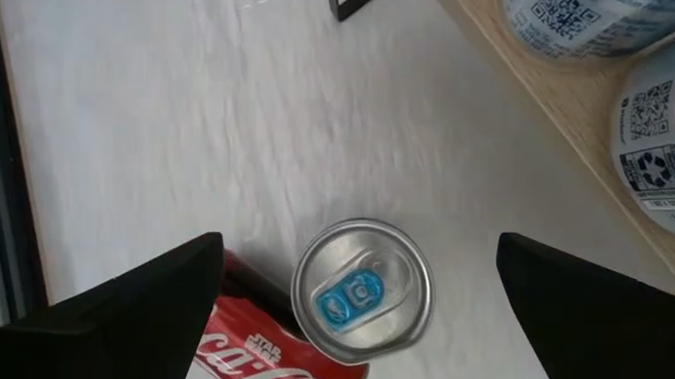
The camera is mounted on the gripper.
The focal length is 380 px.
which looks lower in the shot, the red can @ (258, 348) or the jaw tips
the red can @ (258, 348)
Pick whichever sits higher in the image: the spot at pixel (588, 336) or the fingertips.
the fingertips
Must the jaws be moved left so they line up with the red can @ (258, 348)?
yes
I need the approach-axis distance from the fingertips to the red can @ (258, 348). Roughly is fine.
7 cm
